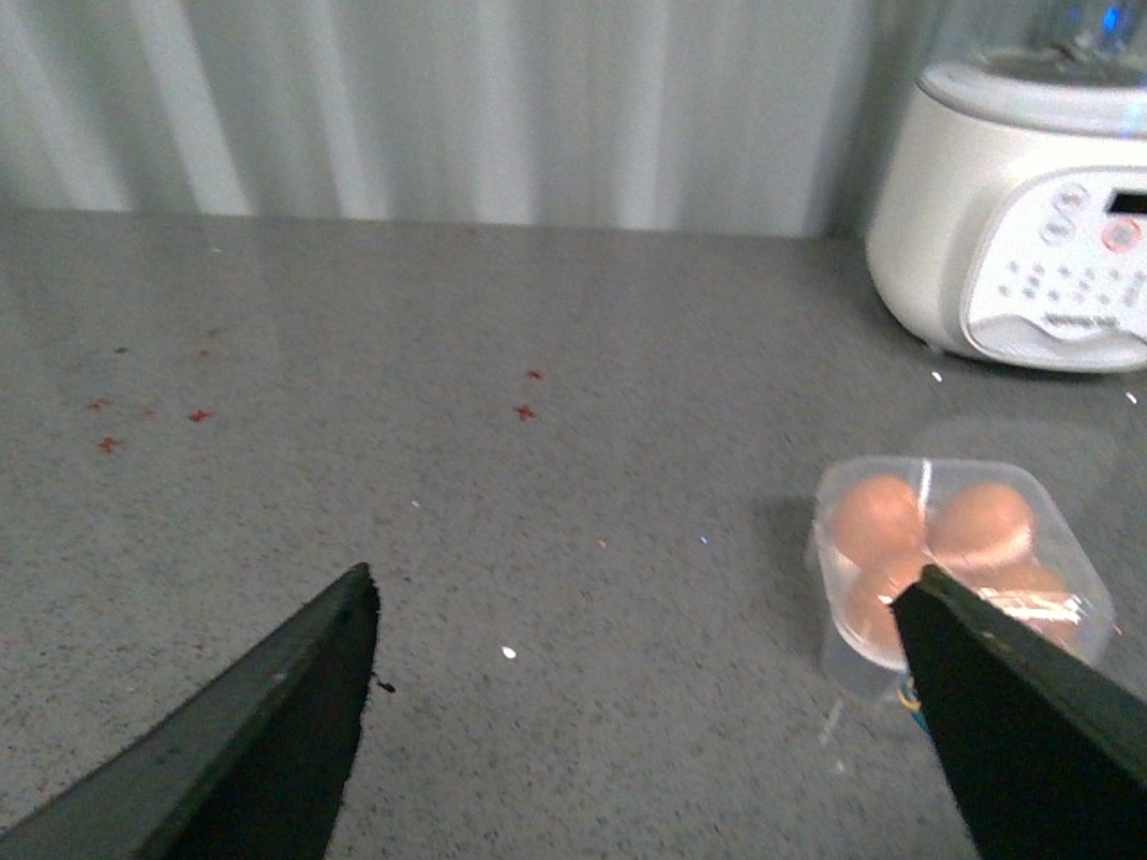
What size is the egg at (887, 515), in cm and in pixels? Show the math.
True size ≈ 3.8 cm
Endpoints: (832, 535), (918, 504)
Size in pixels = √((918 − 832)² + (535 − 504)²) = 91 px
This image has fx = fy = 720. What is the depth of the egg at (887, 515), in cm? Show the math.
Depth = focal length × true size / size in pixels = 720 × 3.8 / 91 = 30.1 cm
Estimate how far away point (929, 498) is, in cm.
32.2
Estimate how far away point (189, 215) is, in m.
0.775
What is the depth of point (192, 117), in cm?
71.2
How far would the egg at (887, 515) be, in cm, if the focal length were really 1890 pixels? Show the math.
Depth = focal length × true size / size in pixels = 1890 × 3.8 / 91 = 78.9 cm
